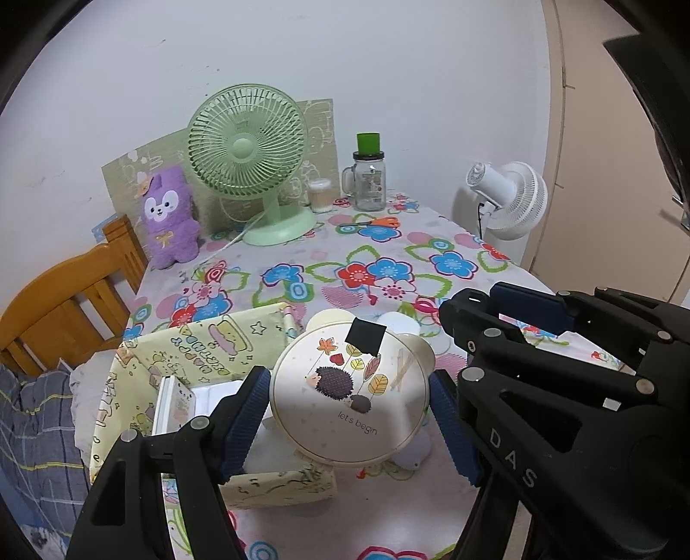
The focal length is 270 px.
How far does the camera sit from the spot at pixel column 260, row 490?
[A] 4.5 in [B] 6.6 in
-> A
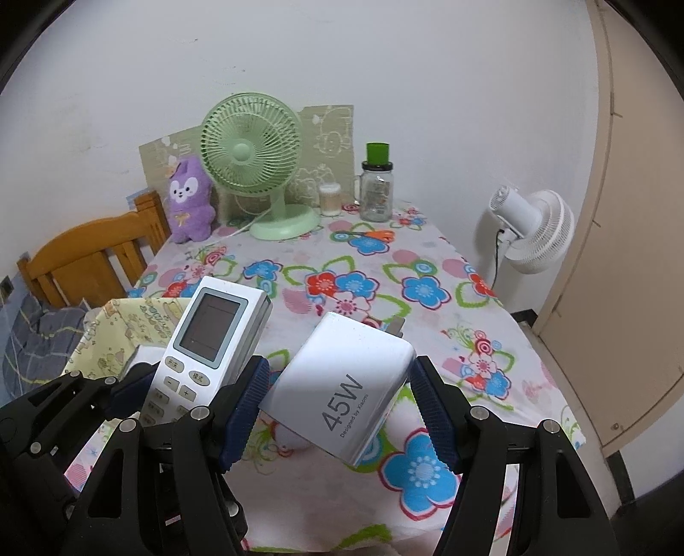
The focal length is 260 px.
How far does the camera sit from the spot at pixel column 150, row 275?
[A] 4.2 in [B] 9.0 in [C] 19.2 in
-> C
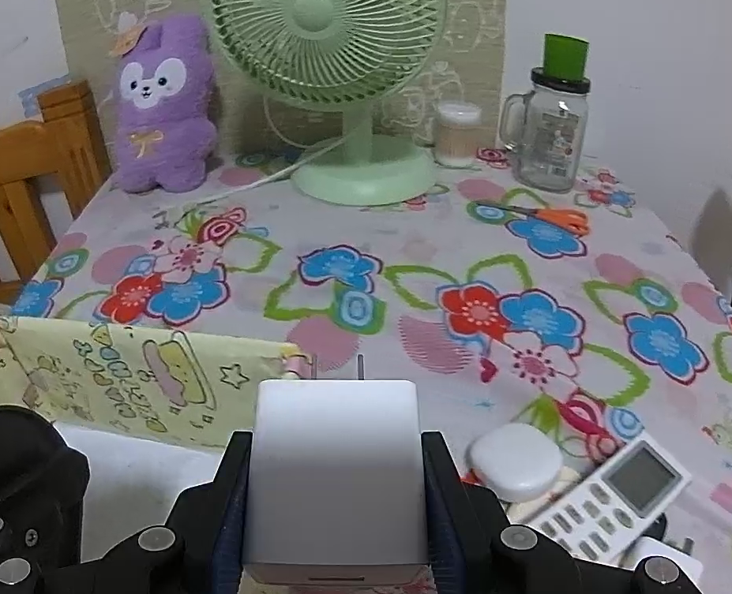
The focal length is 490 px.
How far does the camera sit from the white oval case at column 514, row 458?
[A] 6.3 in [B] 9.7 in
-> B
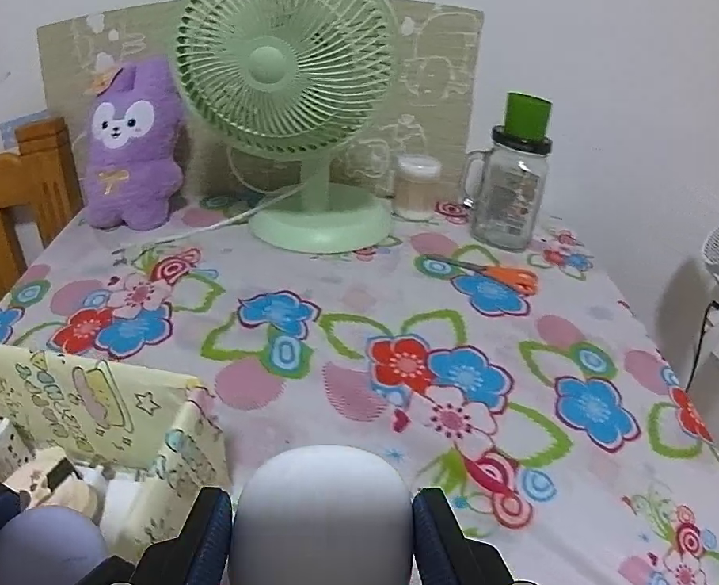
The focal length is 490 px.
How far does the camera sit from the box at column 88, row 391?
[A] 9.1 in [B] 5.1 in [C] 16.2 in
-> A
